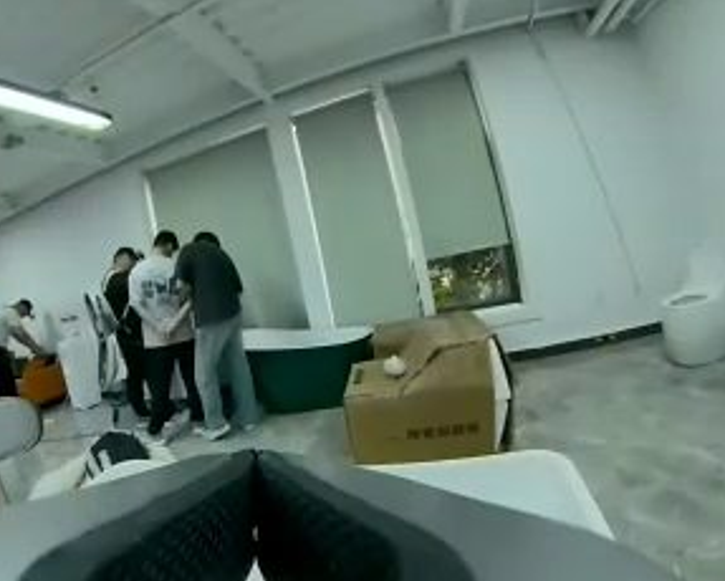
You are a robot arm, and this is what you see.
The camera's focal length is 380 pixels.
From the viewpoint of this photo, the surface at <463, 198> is 3.19 m away.
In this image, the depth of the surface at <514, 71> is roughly 2.92 m.
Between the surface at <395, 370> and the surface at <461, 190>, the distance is 1.78 m.
